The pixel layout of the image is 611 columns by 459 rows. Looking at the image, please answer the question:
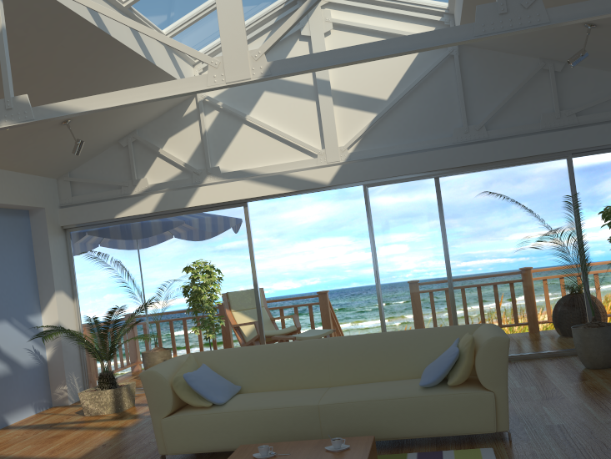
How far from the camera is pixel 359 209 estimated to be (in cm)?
1446

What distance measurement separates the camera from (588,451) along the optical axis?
4.19m

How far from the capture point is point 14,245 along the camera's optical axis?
25.2 feet

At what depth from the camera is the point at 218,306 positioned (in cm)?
813

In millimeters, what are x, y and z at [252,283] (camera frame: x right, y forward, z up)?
(-586, 8066, -590)

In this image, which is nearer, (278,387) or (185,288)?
(278,387)

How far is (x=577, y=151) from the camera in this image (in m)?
7.47

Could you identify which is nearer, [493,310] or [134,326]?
[493,310]

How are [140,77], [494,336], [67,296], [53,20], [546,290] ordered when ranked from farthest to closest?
[67,296]
[546,290]
[140,77]
[53,20]
[494,336]

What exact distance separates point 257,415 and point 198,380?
51 centimetres

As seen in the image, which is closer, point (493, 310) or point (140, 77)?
point (140, 77)

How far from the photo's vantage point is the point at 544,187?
7.54 metres

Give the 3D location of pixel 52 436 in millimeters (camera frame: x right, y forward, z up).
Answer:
(-2234, 6337, -1820)

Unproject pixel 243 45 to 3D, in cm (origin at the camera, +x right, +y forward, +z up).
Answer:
(-33, 397, 98)

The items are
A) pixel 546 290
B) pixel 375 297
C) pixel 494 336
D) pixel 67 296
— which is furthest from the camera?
pixel 375 297

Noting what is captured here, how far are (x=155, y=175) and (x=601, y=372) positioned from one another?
4.93 m

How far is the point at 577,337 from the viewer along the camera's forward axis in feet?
21.7

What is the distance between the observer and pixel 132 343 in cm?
828

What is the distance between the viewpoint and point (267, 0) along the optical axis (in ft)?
25.3

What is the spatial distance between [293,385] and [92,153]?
4.19 metres

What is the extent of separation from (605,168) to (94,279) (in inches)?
219

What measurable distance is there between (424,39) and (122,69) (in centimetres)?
364

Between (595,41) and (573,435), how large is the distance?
368cm
